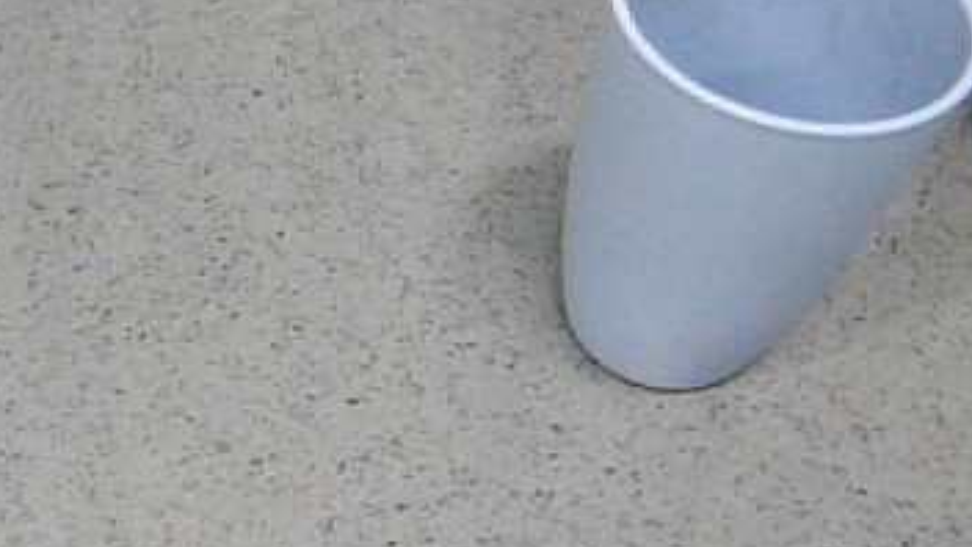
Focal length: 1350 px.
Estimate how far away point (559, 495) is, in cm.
34.1
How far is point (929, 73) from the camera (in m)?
0.297
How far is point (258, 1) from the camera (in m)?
0.440
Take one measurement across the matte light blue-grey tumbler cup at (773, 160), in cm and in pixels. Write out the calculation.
Real span ≈ 7.2 cm
Edge pixels: (603, 38), (870, 230)
Span in pixels = √((870 − 603)² + (230 − 38)²) = 329 px
